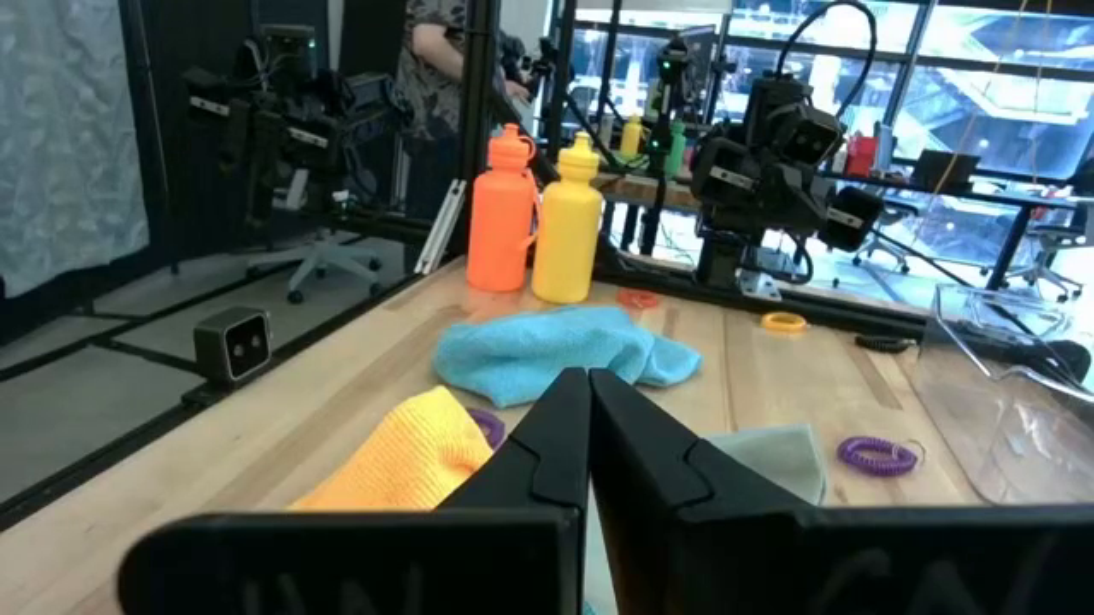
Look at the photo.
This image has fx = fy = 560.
With respect to the picture, does the cloth at column 503, row 357 head down or up to reach the yellow bottle at column 568, row 216?
[A] up
[B] down
Answer: A
width of the orange bottle at column 506, row 195 less than 10 cm?
[A] Yes
[B] No
Answer: A
what's the camera-frame offset from the orange bottle at column 506, row 195 to the yellow bottle at column 568, row 216 (left/right, up/down, forward/back)?
[A] 7.1 cm left, 2.5 cm down, 0.6 cm back
[B] 7.1 cm right, 2.5 cm down, 0.6 cm back
[C] 7.1 cm right, 2.5 cm up, 0.6 cm back
[D] 7.1 cm left, 2.5 cm up, 0.6 cm back
Answer: B
